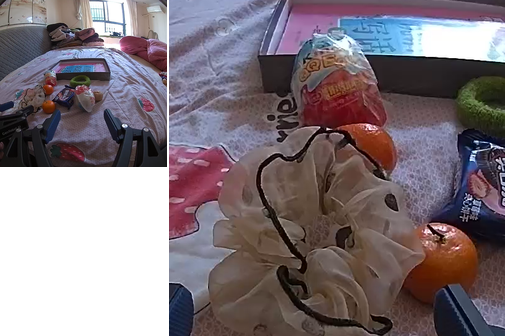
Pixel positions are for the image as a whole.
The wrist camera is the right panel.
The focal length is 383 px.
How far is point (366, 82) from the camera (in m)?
0.235
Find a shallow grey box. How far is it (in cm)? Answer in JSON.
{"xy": [447, 83], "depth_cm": 28.1}
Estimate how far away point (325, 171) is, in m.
0.177
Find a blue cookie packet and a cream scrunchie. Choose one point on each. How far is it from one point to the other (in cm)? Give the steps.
Blue cookie packet: at (503, 197), depth ≈ 18.3 cm
Cream scrunchie: at (314, 241), depth ≈ 16.1 cm
Gap in the image plane ≈ 10.0 cm
Depth gap = 18.3 - 16.1 = 2.2 cm
Straight-line distance = sqrt(gap in the image plane^2 + depth gap^2) = sqrt(10.0^2 + 2.2^2) = 10.2 cm
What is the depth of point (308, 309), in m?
0.131
